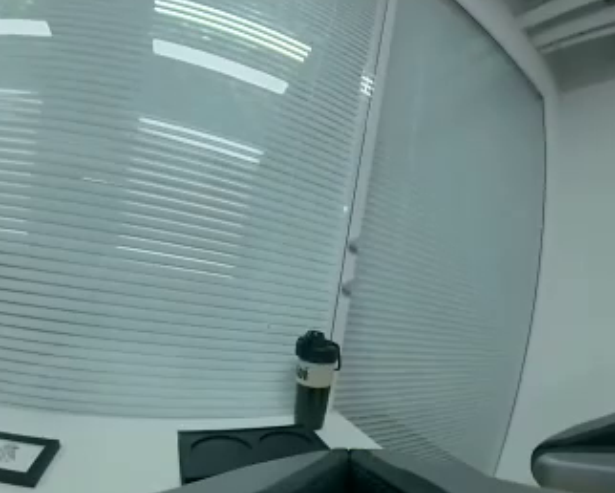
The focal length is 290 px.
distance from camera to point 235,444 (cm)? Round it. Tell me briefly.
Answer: Seen from the camera, point 235,444 lies at a depth of 32 cm.
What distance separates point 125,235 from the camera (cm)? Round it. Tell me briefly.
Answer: The depth of point 125,235 is 51 cm.
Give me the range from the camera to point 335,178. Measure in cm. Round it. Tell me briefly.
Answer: Point 335,178 appears at a camera distance of 70 cm.
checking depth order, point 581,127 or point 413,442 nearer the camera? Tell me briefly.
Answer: For point 581,127 versus point 413,442, closer to the camera is point 413,442.
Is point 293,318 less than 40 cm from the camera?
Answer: no
